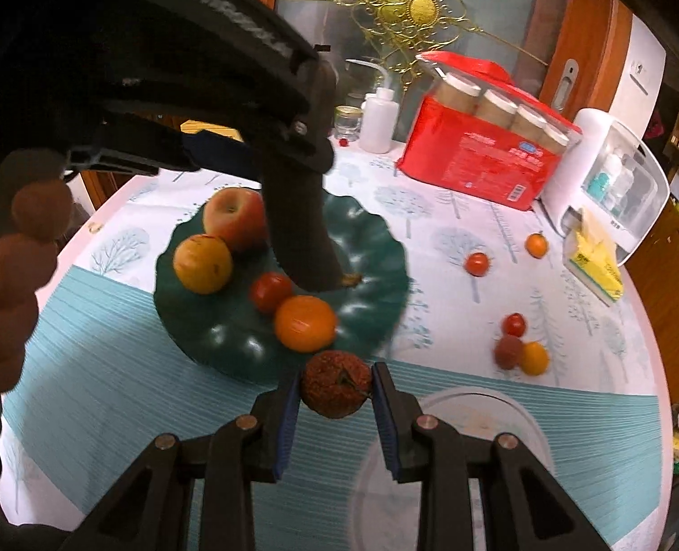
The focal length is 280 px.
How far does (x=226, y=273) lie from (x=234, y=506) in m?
0.208

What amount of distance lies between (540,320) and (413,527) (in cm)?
27.5

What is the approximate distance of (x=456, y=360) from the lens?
228mm

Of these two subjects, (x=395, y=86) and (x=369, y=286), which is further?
(x=395, y=86)

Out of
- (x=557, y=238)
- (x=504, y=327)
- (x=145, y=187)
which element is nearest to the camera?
(x=504, y=327)

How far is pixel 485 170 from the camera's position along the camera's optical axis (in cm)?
38.9

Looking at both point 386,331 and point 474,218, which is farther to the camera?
point 474,218

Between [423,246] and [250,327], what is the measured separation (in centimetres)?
22.0

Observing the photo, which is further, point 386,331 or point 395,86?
point 395,86

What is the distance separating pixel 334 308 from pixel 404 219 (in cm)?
17.8

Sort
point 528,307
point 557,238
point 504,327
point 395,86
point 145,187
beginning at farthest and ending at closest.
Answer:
point 395,86
point 557,238
point 145,187
point 528,307
point 504,327

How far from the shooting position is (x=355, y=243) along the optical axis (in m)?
0.294

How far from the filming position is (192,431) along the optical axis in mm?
159

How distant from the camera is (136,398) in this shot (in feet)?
0.537

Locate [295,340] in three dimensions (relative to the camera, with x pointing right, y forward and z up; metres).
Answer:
(-0.031, 0.190, -0.046)

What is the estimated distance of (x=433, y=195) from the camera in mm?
412

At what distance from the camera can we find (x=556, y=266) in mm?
358

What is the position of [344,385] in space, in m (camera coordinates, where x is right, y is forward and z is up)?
(0.002, 0.101, -0.043)

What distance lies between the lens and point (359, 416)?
0.616ft

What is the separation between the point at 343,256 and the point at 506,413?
0.741 feet

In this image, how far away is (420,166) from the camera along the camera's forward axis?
0.411m

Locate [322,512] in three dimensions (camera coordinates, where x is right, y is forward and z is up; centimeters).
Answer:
(-1.1, 13.6, -16.1)

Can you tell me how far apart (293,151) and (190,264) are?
14.7 cm
